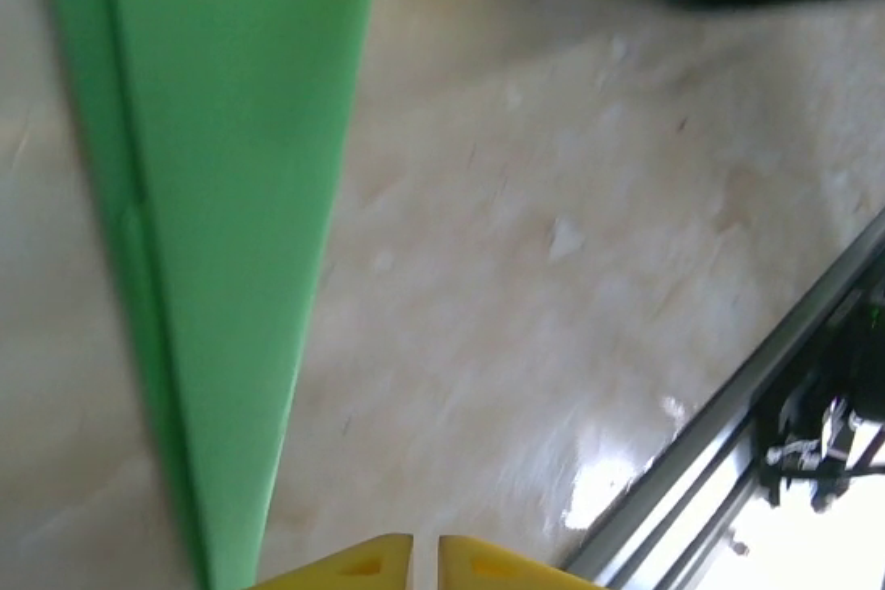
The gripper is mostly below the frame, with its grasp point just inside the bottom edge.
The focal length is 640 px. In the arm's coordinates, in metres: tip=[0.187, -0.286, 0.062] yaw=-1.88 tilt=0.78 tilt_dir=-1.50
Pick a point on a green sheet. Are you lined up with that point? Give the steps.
Green sheet: at (212, 54)
Where the gripper would land if it went straight down: (264, 466)
Error right in the picture ≈ -0.008 m
Error up in the picture ≈ 0.077 m
Picture right, in the arm's axes = (cos(yaw), sin(yaw)) = (cos(-1.88), sin(-1.88)) = (-0.304, -0.953)
Picture up, in the arm's axes = (-sin(yaw), cos(yaw)) = (0.953, -0.304)
Move = error right × picture right + error up × picture up = -0.008 × (-0.304, -0.953) + 0.077 × (0.953, -0.304) = (0.076, -0.016) m
Goal = tip + move = (0.187, -0.286) + (0.076, -0.016) = (0.263, -0.302) m
Distance to move = √(0.076² + (-0.016)²) = 0.078 m
Lined up (within 0.02 m)? 0.078 ≥ 0.02, so no
